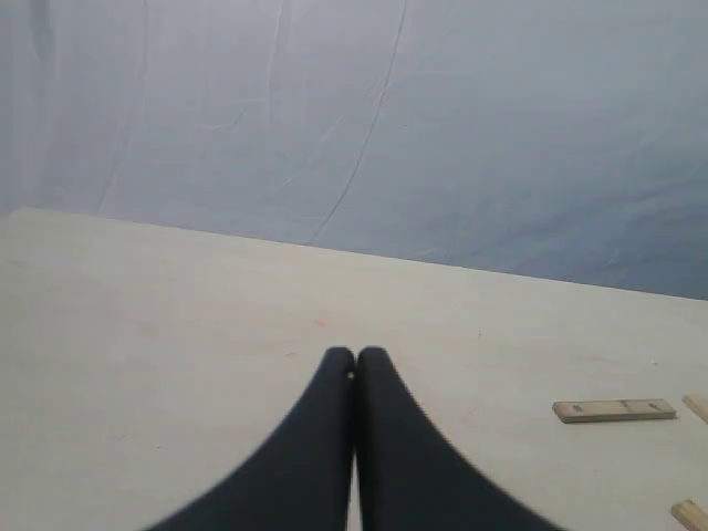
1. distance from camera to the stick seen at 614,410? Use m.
approximately 0.479 m
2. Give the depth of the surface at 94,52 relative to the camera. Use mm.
approximately 755 mm
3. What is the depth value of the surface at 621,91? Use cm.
approximately 79.4 cm
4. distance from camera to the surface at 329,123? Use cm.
approximately 80.2 cm
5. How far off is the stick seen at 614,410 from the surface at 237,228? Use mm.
approximately 578 mm
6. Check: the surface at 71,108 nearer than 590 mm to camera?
no
